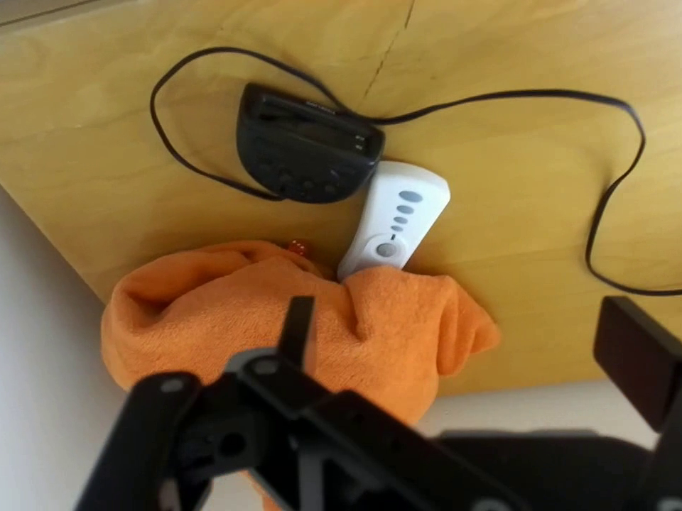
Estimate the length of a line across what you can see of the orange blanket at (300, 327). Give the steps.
Physical size ≈ 32.9 cm
Endpoints: (108, 304), (480, 350)
Size in pixels = √((480 - 108)² + (350 - 304)²) = 375 px
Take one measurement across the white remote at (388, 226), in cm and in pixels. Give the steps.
Physical size ≈ 5.0 cm
Endpoints: (361, 216), (422, 239)
Size in pixels = √((422 - 361)² + (239 - 216)²) = 65 px
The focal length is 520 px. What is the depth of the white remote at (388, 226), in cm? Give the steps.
Distance from the camera = focal length × physical size / size in pixels = 520 × 5.0 / 65 = 40.0 cm
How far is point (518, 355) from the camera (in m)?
0.56
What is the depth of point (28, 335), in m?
0.47
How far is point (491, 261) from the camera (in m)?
0.46
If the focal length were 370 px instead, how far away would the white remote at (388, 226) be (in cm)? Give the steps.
Distance from the camera = focal length × physical size / size in pixels = 370 × 5.0 / 65 = 28.5 cm
